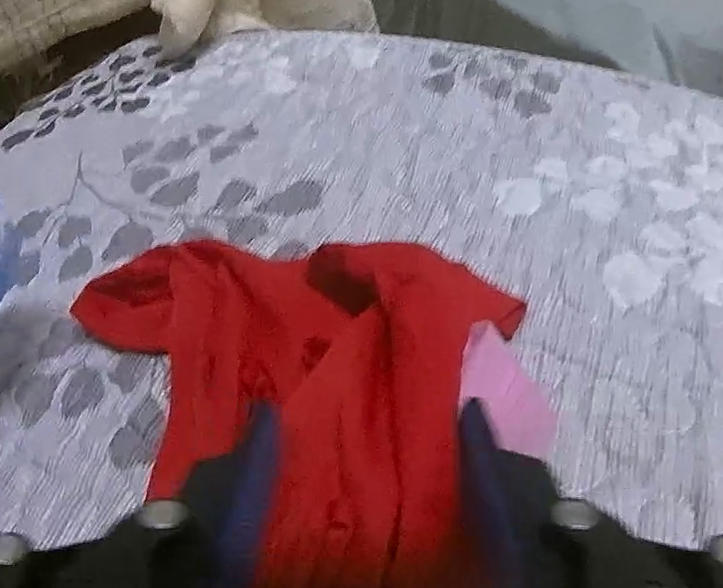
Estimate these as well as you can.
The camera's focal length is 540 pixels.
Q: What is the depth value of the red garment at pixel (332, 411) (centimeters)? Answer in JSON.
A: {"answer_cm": 12}
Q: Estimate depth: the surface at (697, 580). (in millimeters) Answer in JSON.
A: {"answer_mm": 61}
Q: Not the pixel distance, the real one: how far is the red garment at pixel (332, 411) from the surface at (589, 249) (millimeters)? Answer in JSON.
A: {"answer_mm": 129}
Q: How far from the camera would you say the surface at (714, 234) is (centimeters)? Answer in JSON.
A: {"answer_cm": 19}
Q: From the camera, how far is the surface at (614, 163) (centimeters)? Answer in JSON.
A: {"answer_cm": 23}
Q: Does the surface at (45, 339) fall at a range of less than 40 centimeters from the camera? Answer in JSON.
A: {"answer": true}
